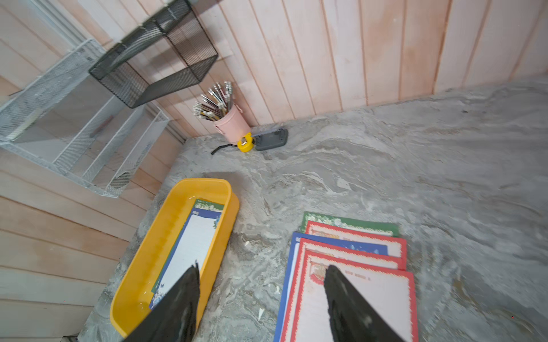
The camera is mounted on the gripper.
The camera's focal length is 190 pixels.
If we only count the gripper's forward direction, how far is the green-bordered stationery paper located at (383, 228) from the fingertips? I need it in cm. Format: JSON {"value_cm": 19.8}
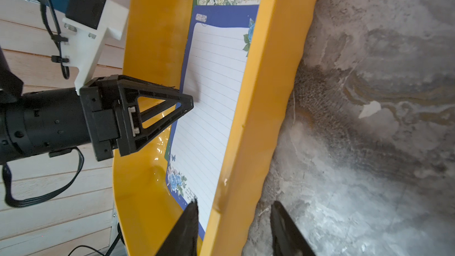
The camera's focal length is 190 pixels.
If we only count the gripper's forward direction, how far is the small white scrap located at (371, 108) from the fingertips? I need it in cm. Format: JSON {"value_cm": 3.8}
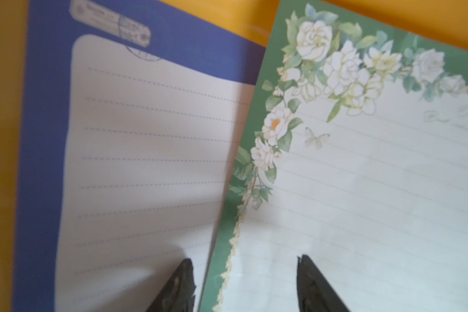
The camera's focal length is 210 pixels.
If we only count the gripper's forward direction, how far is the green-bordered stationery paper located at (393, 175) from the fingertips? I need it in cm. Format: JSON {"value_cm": 2.3}
